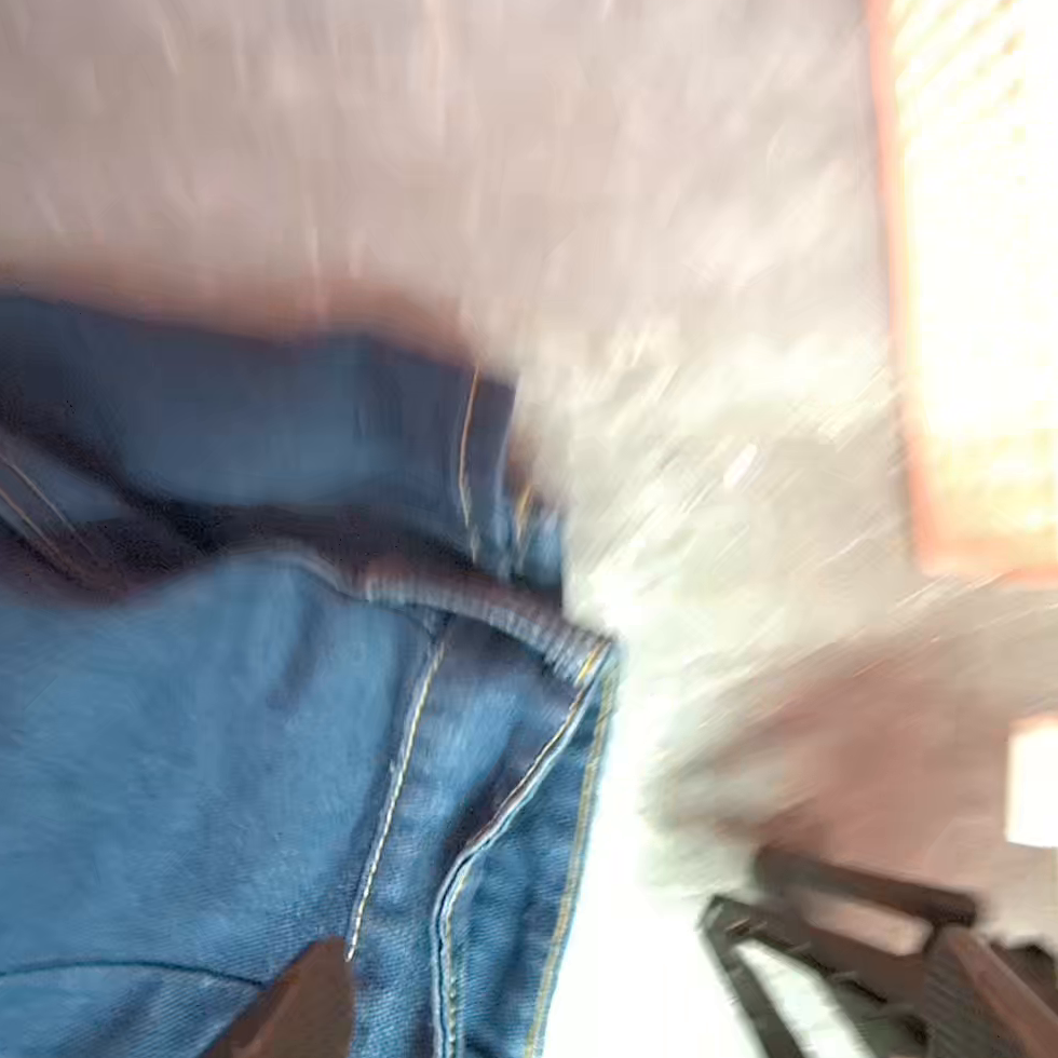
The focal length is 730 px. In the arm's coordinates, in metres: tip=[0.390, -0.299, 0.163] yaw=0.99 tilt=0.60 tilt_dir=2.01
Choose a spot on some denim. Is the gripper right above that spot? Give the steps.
Denim: pixel (109, 683)
Going straight down, the gripper lands at: (489, 773)
Error right in the image ~ -0.092 m
Error up in the image ~ 0.026 m
Image right, in the arm's axes = (cos(yaw), sin(yaw)) = (cos(0.99), sin(0.99)) = (0.549, 0.836)
Image up, in the arm's axes = (-sin(yaw), cos(yaw)) = (-0.836, 0.549)
Move = error right * image right + error up * image up = -0.092 * (0.549, 0.836) + 0.026 * (-0.836, 0.549) = (-0.072, -0.063) m
New position = tip + move = (0.390, -0.299) + (-0.072, -0.063) = (0.318, -0.362) m
Length of the move = sqrt((-0.072)**2 + (-0.063)**2) = 0.096 m
Lined up (within 0.02 m)? 0.096 >= 0.02, so no
